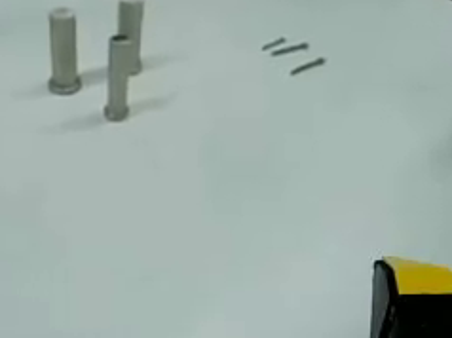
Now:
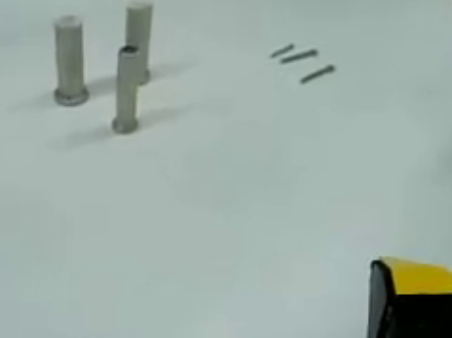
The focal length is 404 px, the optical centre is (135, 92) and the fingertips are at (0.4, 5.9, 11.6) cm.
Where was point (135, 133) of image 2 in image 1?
[126, 121]
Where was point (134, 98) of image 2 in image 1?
[125, 86]
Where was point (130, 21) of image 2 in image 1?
[122, 14]
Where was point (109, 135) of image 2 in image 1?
[101, 123]
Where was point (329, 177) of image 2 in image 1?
[320, 167]
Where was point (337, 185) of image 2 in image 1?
[327, 175]
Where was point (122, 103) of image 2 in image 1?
[114, 91]
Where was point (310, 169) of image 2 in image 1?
[300, 159]
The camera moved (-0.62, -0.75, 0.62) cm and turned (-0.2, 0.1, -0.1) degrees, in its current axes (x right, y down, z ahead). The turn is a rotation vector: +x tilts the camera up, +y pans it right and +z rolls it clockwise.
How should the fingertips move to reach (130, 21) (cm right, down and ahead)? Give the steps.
In image 1: (122, 14)
Lens distortion: small
With the camera's turn undone = (122, 14) rotated by (0.2, -0.1, 0.1) degrees = (121, 13)
Parallax in x = 121 − 130 = -9 px, too small to triangulate
Depth by eye ≈ 29.7 cm
Right of the camera = (x − centre x) × depth ÷ focal length = (130 − 135) × 29.7 ÷ 404 = -0.4 cm
Down from the camera = (y − centre y) × depth ÷ focal length = (21 − 92) × 29.7 ÷ 404 = -5.2 cm
Offset = (right, down, depth) − fingertips = (-0.4, -5.2, 29.7) − (0.4, 5.9, 11.6) = (-0.8, -11.1, 18.1) cm
Is that point where the fingertips would close? no
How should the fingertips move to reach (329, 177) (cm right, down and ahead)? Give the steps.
In image 1: (320, 167)
Lens distortion: too large to triangulate
Depth by eye ≈ 25.9 cm
Right of the camera ≈ 13.8 cm
Down from the camera ≈ 6.1 cm
Offset = (right, down, depth) − fingertips = (13.8, 6.1, 25.9) − (0.4, 5.9, 11.6) = (13.4, 0.2, 14.3) cm
Is that point where the fingertips would close? no
